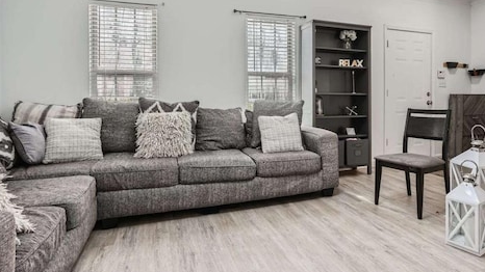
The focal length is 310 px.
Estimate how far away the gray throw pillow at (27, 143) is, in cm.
237.3
